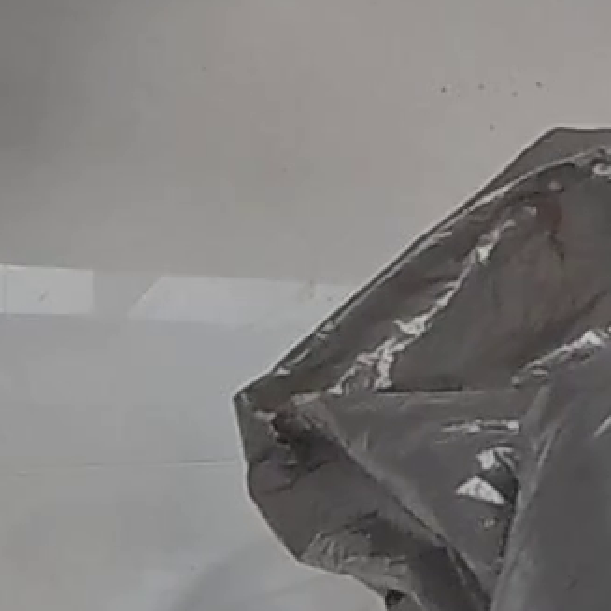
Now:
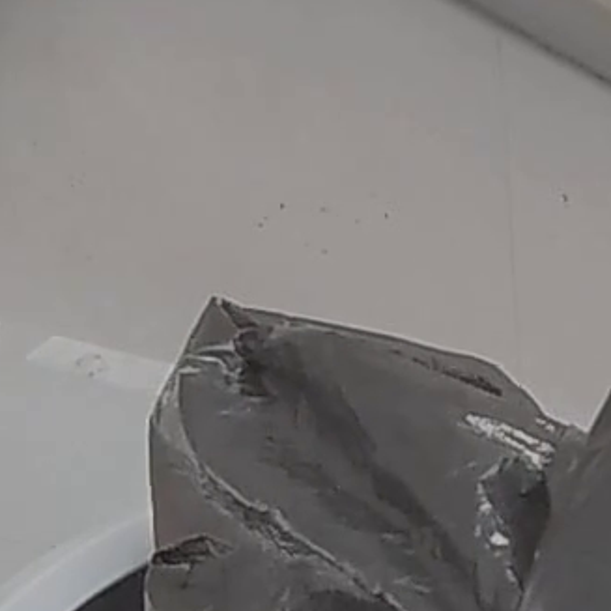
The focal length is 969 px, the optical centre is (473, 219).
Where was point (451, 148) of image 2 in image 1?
[578, 10]
